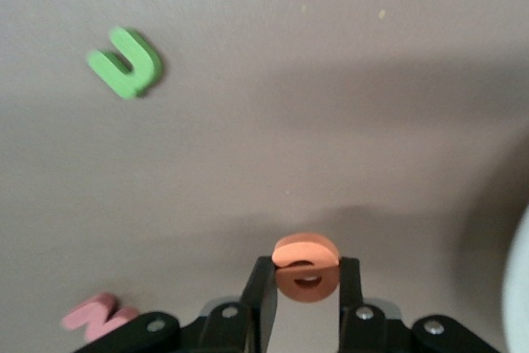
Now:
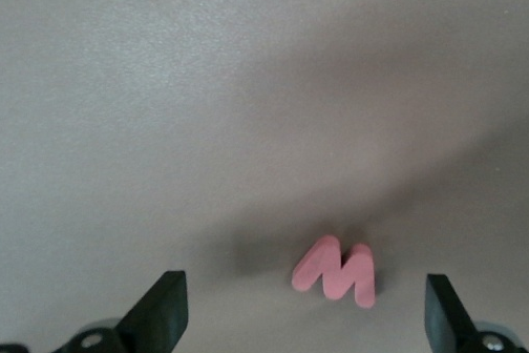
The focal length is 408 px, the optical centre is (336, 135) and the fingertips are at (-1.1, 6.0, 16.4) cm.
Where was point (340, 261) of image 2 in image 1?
[105, 318]
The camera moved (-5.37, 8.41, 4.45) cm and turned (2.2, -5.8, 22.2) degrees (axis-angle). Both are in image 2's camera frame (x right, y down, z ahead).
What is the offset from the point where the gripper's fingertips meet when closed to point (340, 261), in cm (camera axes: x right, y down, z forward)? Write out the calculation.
Same point in image 1: (105, 318)
Lens distortion: small
With the camera's turn undone = (105, 318) rotated by (-2.2, 5.8, -22.2) degrees = (237, 394)
Disparity in y = 394 − 261 = 133 px
Pixels from centre = 394 − 135 = 259 px
Depth = (focal length × move down − pixels from centre × move ahead) / disparity = (408 × 8.41 − 259 × 4.45) / 133 = (3431.28 − 1152.55) / 133 = 2278.73 / 133 = 17.1 cm
Right of the camera = (x − centre x) × depth / focal length = (340 − 336) × 17.1 / 408 = 0.2 cm
Down from the camera = (y − centre y) × depth / focal length = (261 − 135) × 17.1 / 408 = 5.3 cm
From the fingertips = (right, down, depth) − fingertips = (0.2, 5.3, 17.1) − (-1.1, 6.0, 16.4) = (1.3, -0.7, 0.7) cm
Would closing now pinch that exact spot? maybe
